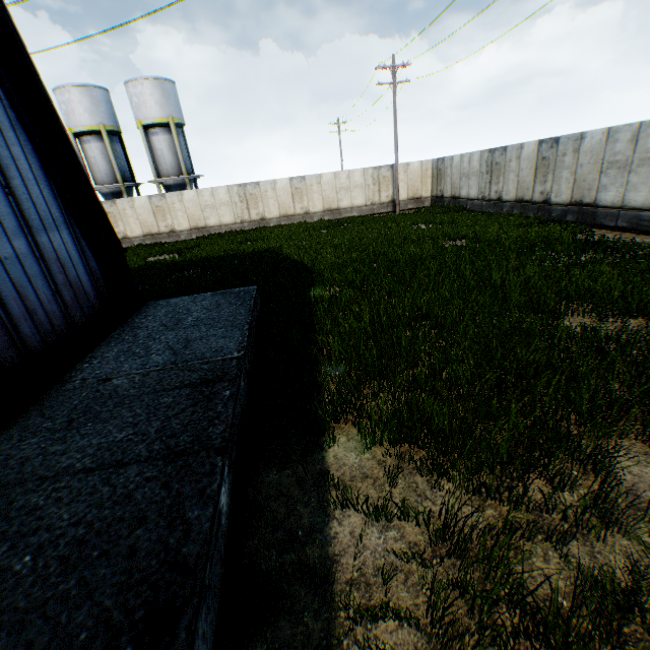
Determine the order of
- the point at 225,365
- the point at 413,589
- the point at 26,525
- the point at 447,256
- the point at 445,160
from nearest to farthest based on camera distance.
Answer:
the point at 413,589, the point at 26,525, the point at 225,365, the point at 447,256, the point at 445,160

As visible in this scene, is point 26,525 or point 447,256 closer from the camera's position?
point 26,525

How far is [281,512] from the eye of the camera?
3.50 meters

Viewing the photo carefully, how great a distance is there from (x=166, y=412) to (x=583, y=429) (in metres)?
5.17

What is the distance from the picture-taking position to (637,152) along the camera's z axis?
1174cm

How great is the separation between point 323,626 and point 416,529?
1.15 metres

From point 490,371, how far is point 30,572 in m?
5.70

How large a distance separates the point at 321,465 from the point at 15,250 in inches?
239

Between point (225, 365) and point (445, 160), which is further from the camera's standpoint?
point (445, 160)

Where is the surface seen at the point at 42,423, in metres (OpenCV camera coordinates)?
(-3.80, 1.32, 4.37)

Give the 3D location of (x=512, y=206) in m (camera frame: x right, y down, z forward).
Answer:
(10.62, -6.71, 18.42)

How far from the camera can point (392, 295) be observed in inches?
340

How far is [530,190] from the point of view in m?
17.0

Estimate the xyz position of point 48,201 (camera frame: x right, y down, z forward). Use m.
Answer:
(-5.43, -2.42, 6.37)

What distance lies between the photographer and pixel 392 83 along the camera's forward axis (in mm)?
21469

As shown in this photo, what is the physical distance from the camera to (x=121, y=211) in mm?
25297

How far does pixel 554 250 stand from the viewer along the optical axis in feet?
34.0

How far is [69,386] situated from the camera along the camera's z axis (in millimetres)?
5207

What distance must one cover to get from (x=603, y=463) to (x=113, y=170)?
37.7 metres

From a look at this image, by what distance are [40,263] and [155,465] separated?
16.2 feet

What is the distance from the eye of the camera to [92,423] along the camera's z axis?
4.23 m

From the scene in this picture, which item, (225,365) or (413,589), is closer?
(413,589)

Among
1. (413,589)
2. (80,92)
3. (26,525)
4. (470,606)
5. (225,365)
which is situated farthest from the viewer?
(80,92)
